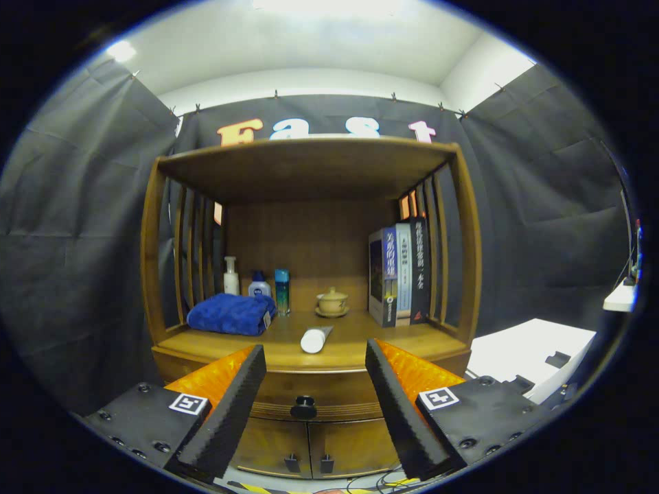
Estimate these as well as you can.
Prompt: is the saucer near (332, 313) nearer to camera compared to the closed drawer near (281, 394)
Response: No.

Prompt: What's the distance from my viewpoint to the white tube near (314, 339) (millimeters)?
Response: 330 mm.

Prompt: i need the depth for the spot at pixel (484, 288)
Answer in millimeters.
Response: Roughly 1017 mm.

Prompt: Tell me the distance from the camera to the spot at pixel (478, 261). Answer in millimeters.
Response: Maybe 288 mm.

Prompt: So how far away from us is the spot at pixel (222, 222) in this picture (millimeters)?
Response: Roughly 645 mm.

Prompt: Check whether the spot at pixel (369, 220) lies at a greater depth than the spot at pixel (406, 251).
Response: Yes.

